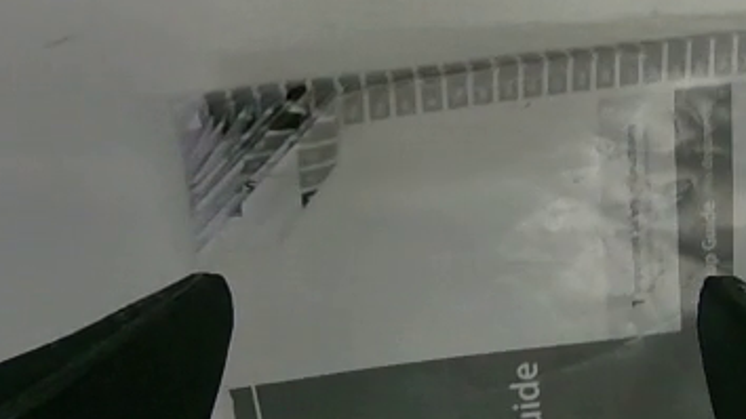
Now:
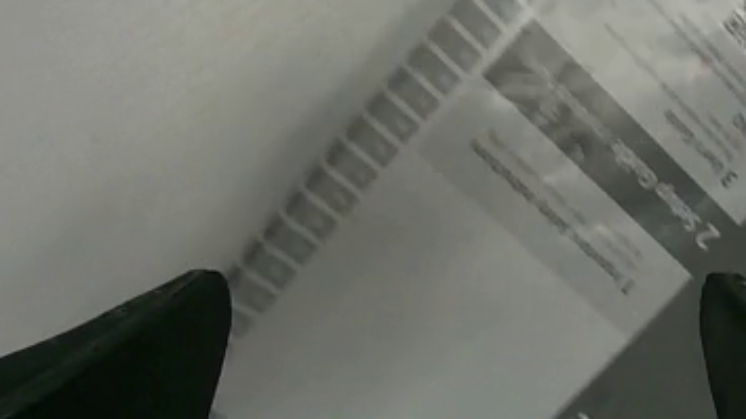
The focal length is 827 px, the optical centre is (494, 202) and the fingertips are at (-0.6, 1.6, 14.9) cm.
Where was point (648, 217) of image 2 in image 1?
[688, 267]
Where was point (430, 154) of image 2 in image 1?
[600, 111]
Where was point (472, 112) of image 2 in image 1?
[647, 105]
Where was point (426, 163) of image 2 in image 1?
[595, 114]
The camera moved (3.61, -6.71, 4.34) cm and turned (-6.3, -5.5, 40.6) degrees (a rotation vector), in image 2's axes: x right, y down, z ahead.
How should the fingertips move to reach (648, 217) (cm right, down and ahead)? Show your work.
Match in image 1: (688, 267)
Lens distortion: small
Corrected for the turn = (688, 267) rotated by (6.3, 5.5, -40.6) degrees = (733, 9)
Parallax in y = 9 - 217 = -208 px
Pixels from centre = 9 - 202 = -193 px
Depth = (focal length * move down - pixels from centre * move ahead) / parallax = (827 * (-6.71) - (-193) * 4.34) / (-208) = (-5549.17 - (-837.62)) / (-208) = -4711.55 / (-208) = 22.7 cm
Right of the camera = (x - centre x) * depth / focal length = (648 - 494) * 22.7 / 827 = 4.2 cm
Down from the camera = (y - centre y) * depth / focal length = (217 - 202) * 22.7 / 827 = 0.4 cm
From the fingertips = (right, down, depth) - fingertips = (4.2, 0.4, 22.7) - (-0.6, 1.6, 14.9) = (4.8, -1.2, 7.8) cm
Between the fingers? no
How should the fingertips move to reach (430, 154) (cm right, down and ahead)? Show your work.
Match in image 1: (600, 111)
Lens distortion: small
Corrected for the turn = (600, 111) rotated by (6.3, 5.5, -40.6) degrees = (559, -54)
Parallax in y = -54 - 154 = -208 px
Pixels from centre = -54 - 202 = -256 px
Depth = (focal length * move down - pixels from centre * move ahead) / parallax = (827 * (-6.71) - (-256) * 4.34) / (-208) = (-5549.17 - (-1111.04)) / (-208) = -4438.13 / (-208) = 21.3 cm
Right of the camera = (x - centre x) * depth / focal length = (430 - 494) * 21.3 / 827 = -1.6 cm
Down from the camera = (y - centre y) * depth / focal length = (154 - 202) * 21.3 / 827 = -1.2 cm
From the fingertips = (right, down, depth) - fingertips = (-1.6, -1.2, 21.3) - (-0.6, 1.6, 14.9) = (-1.0, -2.8, 6.4) cm
Between the fingers? no
